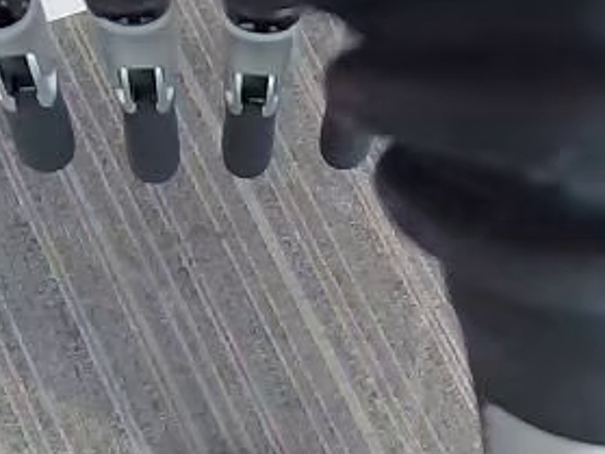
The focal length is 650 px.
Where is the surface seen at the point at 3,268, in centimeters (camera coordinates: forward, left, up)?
(58.1, 26.6, -3.7)

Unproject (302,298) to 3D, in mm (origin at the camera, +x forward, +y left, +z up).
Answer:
(615, 0, -68)

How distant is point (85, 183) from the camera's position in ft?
2.01

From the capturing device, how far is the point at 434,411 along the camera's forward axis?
604mm

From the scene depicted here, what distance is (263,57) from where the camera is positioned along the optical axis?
16.3cm

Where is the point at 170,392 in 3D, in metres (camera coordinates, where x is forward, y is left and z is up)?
(0.574, 0.117, -0.146)

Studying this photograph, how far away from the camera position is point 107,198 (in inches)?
24.10

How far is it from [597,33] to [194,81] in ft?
2.10

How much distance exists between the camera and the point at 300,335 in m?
0.60

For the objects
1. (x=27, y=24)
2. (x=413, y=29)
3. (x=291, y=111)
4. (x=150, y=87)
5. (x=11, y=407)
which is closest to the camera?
(x=413, y=29)

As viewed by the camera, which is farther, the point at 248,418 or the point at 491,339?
the point at 248,418

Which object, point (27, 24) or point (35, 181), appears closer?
point (27, 24)

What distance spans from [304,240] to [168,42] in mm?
474

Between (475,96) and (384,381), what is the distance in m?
0.57

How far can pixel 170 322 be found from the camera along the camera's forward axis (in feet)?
1.94

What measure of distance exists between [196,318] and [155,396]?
0.08 m

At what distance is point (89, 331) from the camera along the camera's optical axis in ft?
1.90

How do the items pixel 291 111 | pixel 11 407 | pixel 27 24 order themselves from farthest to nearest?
pixel 291 111 > pixel 11 407 > pixel 27 24

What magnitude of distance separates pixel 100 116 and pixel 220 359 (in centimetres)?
25.9

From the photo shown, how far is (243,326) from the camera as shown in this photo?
0.60 meters

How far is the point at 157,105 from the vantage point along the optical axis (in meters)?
0.18

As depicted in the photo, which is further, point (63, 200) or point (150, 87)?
point (63, 200)

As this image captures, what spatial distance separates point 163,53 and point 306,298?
466mm
